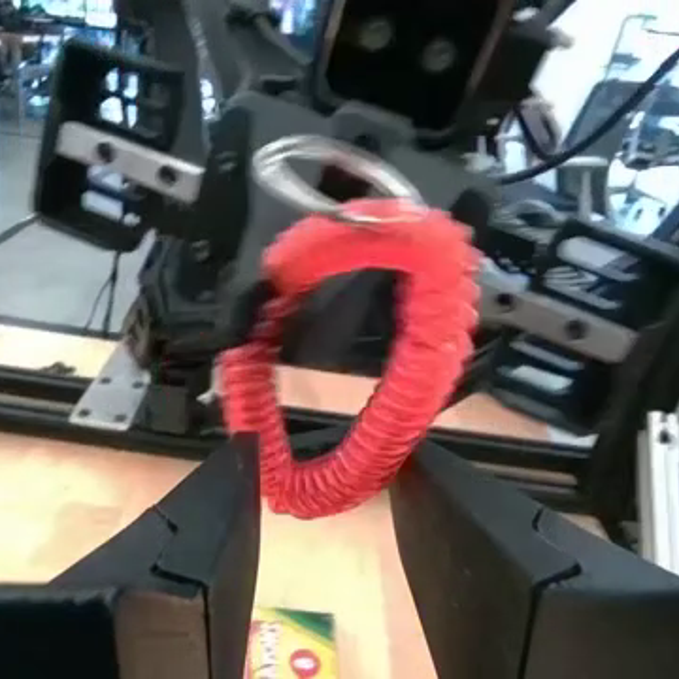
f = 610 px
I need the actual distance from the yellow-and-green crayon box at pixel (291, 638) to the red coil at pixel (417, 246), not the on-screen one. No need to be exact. 13 in.
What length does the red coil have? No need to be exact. 2 in.
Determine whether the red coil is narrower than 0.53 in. No.
